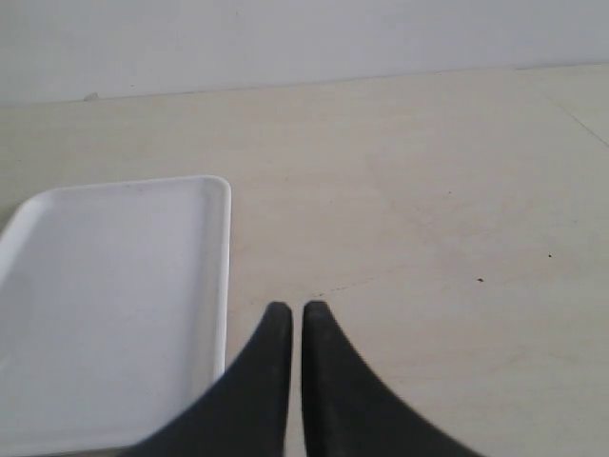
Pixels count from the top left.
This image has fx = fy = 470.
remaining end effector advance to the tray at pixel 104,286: 215 mm
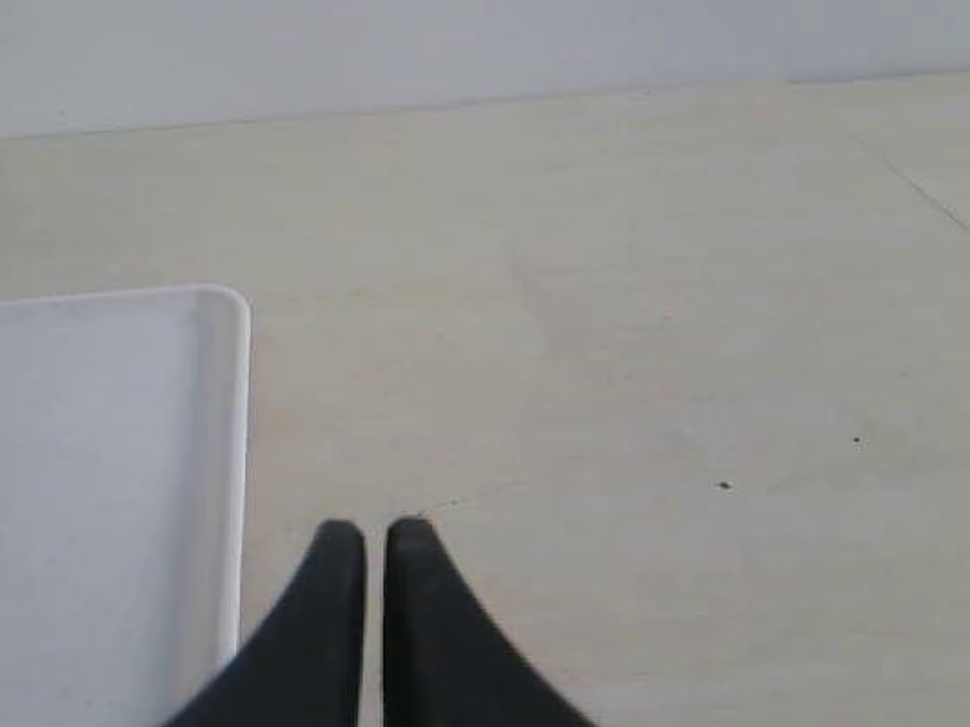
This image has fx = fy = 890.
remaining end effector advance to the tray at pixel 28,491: 217 mm
